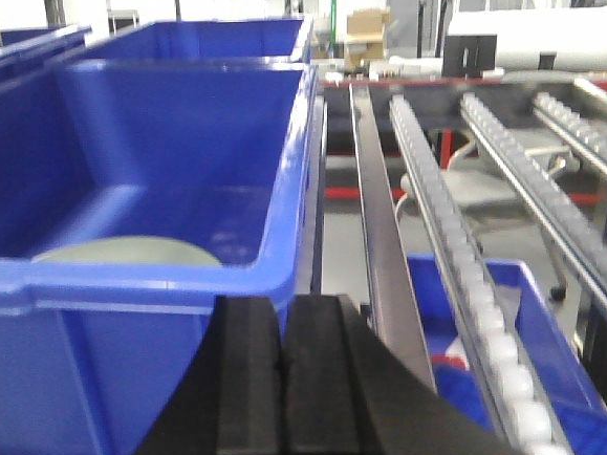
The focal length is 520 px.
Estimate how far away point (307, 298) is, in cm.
11.7
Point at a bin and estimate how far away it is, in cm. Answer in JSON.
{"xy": [104, 271], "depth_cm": 24.5}
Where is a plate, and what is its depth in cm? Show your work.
Pixel: (124, 253)
Edges: (59, 248), (208, 251)
Size in pixels = √((208 - 59)² + (251 - 248)²) = 149 px
Actual size ≈ 14.5 cm
Depth = focal length × actual size / size in pixels = 520 × 14.5 / 149 = 50.6 cm
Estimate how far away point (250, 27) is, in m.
1.096
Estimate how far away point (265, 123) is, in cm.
67.8
